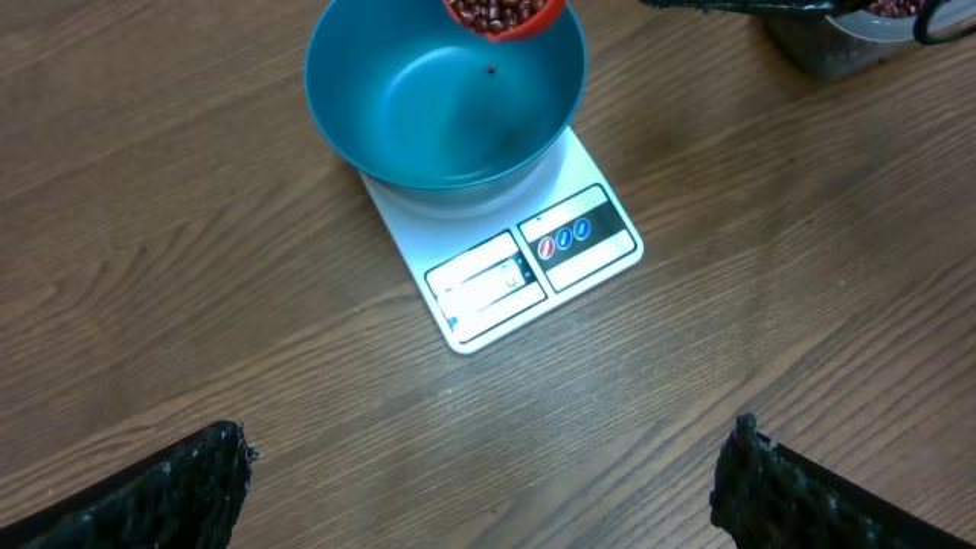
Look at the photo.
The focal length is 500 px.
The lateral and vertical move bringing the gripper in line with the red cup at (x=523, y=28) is 0.6 inches to the right and 2.9 inches up.
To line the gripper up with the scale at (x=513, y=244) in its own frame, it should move 0.6 inches to the right and 2.4 inches down.
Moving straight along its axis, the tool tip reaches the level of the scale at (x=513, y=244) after 9.8 inches.
